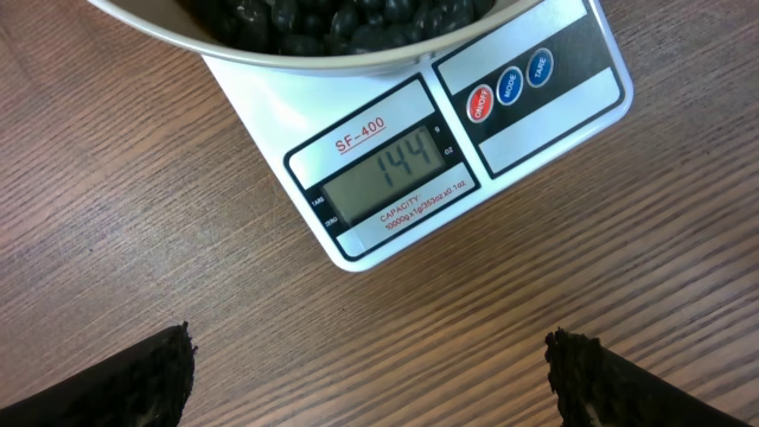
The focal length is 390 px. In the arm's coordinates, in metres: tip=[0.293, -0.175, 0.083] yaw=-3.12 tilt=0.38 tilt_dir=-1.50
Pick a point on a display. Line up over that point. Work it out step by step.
Display: at (381, 178)
Spot straight below the gripper: (382, 268)
Gap right in the image: about -0.001 m
Gap up in the image: about 0.044 m
Image right, in the arm's axes = (cos(yaw), sin(yaw)) = (cos(-3.12), sin(-3.12)) = (-1.000, -0.022)
Image up, in the arm's axes = (-sin(yaw), cos(yaw)) = (0.022, -1.000)
Move = gap right * image right + gap up * image up = -0.001 * (-1.000, -0.022) + 0.044 * (0.022, -1.000) = (0.002, -0.044) m
Goal = tip + move = (0.293, -0.175) + (0.002, -0.044) = (0.295, -0.219) m
Distance to move = sqrt(0.002^2 + (-0.044)^2) = 0.044 m
Lined up before moving (within 0.02 m)? 0.044 >= 0.02, so no
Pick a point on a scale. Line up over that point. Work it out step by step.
Scale: at (394, 147)
Spot straight below the gripper: (382, 268)
Gap right in the image: about 0.005 m
Gap up in the image: about 0.057 m
Image right, in the arm's axes = (cos(yaw), sin(yaw)) = (cos(-3.12), sin(-3.12)) = (-1.000, -0.022)
Image up, in the arm's axes = (-sin(yaw), cos(yaw)) = (0.022, -1.000)
Move = gap right * image right + gap up * image up = 0.005 * (-1.000, -0.022) + 0.057 * (0.022, -1.000) = (-0.004, -0.057) m
Goal = tip + move = (0.293, -0.175) + (-0.004, -0.057) = (0.289, -0.232) m
Distance to move = sqrt((-0.004)^2 + (-0.057)^2) = 0.057 m
Lined up before moving (within 0.02 m)? 0.057 >= 0.02, so no
